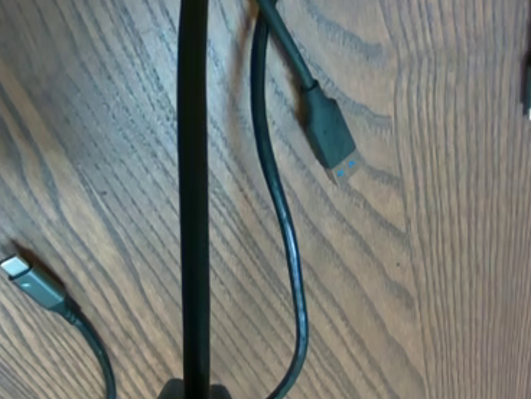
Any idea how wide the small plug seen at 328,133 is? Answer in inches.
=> Approximately 0.6 inches
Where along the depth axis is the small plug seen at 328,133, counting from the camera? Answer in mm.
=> Approximately 183 millimetres
